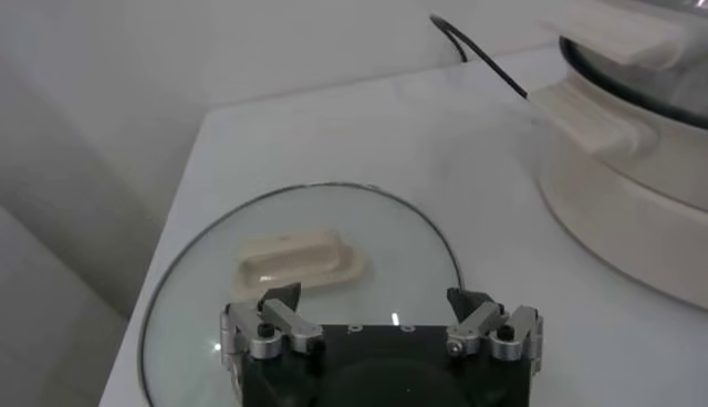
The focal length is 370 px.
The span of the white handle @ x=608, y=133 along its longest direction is 8.4 cm.
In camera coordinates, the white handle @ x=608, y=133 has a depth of 22.6 cm.
